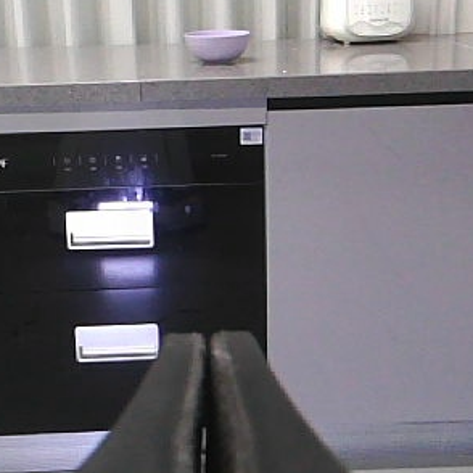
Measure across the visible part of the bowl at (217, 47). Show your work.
Physical span ~ 11.7 cm
Edge pixels: (187, 47), (246, 47)
Span in the image = 246 - 187 = 59 px
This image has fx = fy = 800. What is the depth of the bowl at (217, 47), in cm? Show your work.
Depth = focal length * physical span / span in the image = 800 * 11.7 / 59 = 158.6 cm
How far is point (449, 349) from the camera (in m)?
1.592
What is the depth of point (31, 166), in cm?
147.1
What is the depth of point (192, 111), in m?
1.443
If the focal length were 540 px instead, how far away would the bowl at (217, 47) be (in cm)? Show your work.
Depth = focal length * physical span / span in the image = 540 * 11.7 / 59 = 107.1 cm
